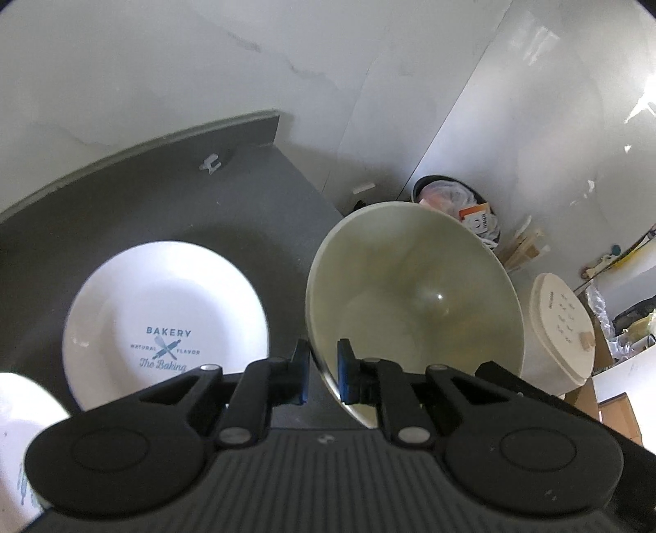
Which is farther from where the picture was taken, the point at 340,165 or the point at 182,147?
the point at 340,165

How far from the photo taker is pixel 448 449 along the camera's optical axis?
2.06 inches

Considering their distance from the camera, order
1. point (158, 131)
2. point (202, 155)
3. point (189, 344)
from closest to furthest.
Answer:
point (189, 344) < point (158, 131) < point (202, 155)

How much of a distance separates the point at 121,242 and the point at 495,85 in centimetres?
79.3

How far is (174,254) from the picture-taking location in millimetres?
236

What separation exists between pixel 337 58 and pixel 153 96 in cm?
24.6

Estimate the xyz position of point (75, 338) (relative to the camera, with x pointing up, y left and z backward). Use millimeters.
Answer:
(-51, 196, -175)

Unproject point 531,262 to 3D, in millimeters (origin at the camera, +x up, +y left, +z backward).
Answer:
(25, -461, -569)

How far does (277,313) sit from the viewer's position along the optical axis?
0.27 metres

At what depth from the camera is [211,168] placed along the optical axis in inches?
13.01

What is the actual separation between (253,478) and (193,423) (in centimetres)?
2.7

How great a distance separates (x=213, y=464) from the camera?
0.05 m

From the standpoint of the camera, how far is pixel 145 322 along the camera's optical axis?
0.22 metres

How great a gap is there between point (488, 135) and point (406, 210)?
642mm

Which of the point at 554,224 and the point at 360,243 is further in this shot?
the point at 554,224

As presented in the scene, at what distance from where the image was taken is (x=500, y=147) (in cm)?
61.9

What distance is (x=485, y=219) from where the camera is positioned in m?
0.60

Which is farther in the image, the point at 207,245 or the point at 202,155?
the point at 202,155

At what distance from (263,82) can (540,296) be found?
1.654 feet

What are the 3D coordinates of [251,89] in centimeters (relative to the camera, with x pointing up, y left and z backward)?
(22.0, 8.8, -31.0)

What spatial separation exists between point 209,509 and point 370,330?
16.5 cm

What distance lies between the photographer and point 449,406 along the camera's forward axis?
70 millimetres

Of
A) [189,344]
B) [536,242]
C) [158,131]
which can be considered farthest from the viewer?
[536,242]
